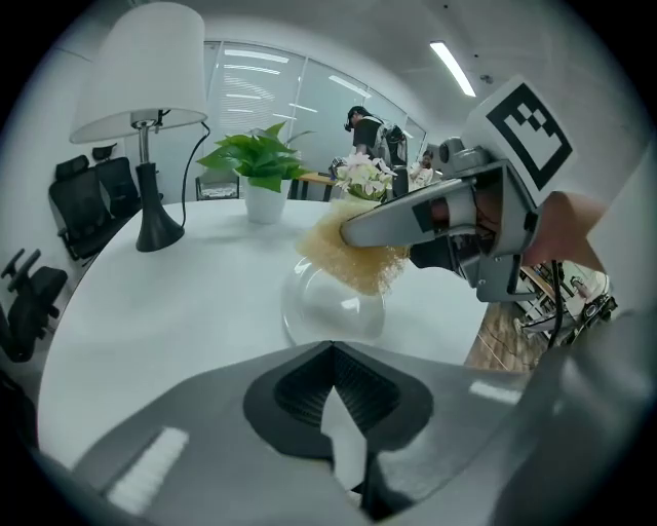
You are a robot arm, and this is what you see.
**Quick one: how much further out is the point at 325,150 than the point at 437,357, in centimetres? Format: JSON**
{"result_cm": 181.6}

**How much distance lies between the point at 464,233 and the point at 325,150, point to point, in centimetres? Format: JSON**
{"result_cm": 249.5}

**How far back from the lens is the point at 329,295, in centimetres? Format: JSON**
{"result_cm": 18.5}

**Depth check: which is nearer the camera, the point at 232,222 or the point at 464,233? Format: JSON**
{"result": "point at 464,233"}

